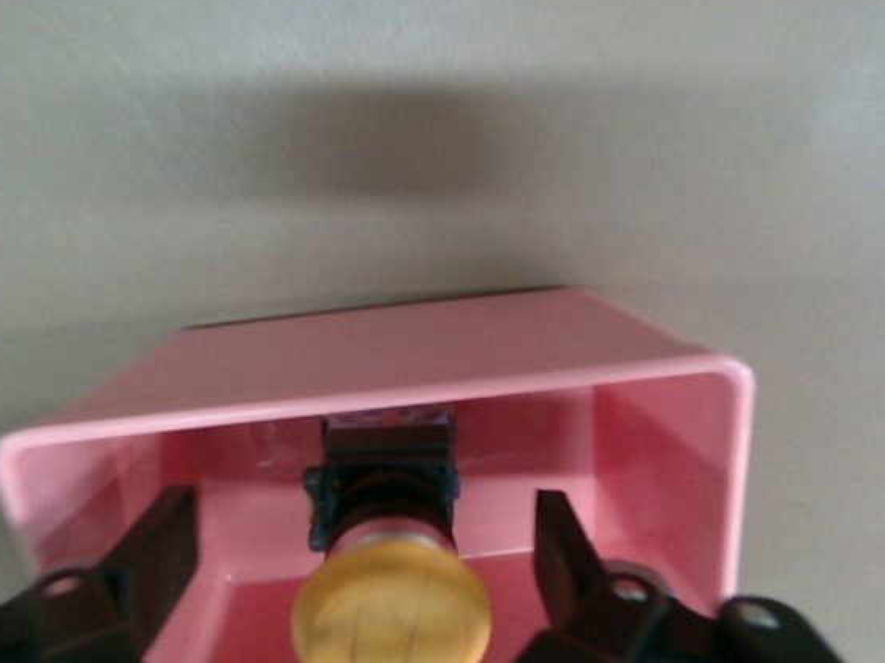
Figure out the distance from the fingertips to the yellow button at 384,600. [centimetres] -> 5.0 centimetres.
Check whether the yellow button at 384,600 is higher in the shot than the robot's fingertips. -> No.
